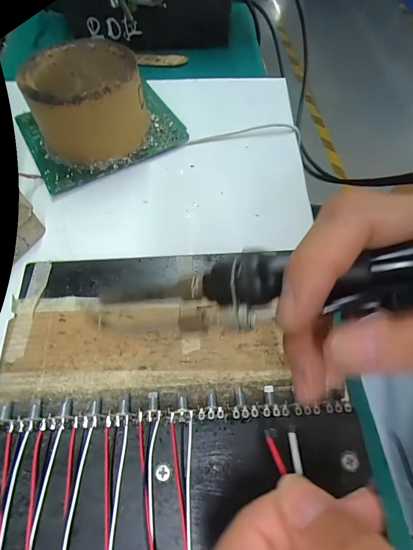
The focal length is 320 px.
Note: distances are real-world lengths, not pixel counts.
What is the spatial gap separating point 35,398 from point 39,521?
2.47 inches

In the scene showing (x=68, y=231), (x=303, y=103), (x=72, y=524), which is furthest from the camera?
(x=303, y=103)

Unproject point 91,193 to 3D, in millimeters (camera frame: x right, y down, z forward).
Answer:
(-99, -70, 278)

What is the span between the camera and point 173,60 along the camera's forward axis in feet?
1.20

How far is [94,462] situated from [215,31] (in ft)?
1.39

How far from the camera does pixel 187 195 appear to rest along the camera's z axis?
0.919 ft

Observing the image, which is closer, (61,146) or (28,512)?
(28,512)

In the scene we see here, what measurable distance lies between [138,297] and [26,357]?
7.8cm

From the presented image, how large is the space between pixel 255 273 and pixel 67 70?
0.29 m

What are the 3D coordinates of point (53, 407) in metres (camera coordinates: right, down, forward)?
(-0.090, 0.078, 0.191)

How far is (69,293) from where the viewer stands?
22.5 centimetres

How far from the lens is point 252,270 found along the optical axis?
0.424ft

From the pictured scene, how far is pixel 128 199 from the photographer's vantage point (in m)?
0.28

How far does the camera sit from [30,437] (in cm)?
16.9

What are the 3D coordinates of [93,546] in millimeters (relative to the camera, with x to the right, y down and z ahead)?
(-52, 125, 149)

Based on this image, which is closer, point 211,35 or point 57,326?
point 57,326

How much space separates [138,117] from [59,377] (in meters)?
0.22

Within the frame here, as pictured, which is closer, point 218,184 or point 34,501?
point 34,501

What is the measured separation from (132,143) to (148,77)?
0.367ft

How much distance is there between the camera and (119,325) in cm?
21.4

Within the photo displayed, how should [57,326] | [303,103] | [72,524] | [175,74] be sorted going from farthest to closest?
[303,103], [175,74], [57,326], [72,524]

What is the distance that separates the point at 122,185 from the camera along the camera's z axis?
0.28 metres

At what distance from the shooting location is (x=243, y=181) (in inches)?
11.17
